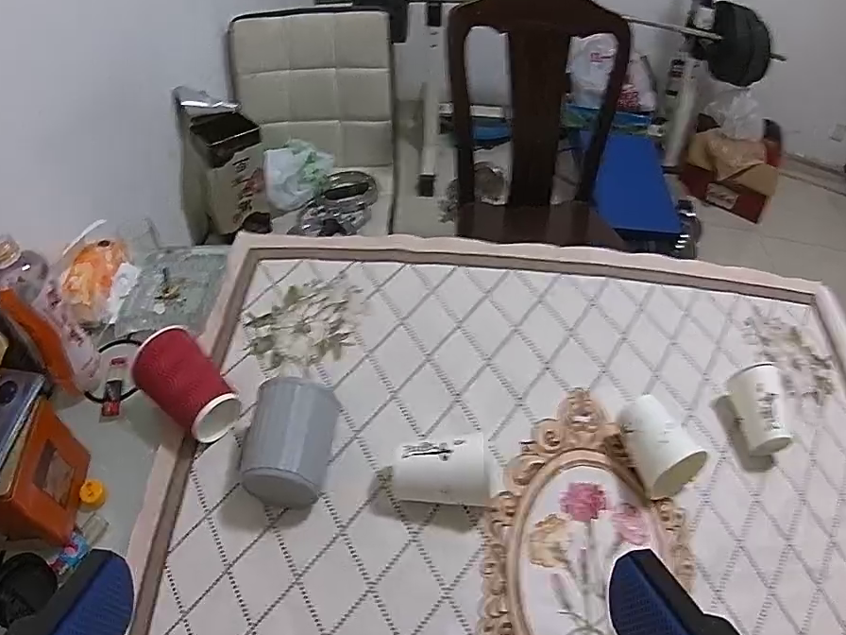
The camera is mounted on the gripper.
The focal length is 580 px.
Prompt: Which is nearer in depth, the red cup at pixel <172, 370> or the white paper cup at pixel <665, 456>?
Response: Looks like the white paper cup.

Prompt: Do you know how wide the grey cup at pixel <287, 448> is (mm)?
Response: The grey cup at pixel <287, 448>: about 78 mm.

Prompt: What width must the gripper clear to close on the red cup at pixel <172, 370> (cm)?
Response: 7.0 cm or so.

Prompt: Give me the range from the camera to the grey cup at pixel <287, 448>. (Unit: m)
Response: Depth: 0.507 m.

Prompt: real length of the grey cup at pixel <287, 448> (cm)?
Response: Best guess, 12.0 cm.

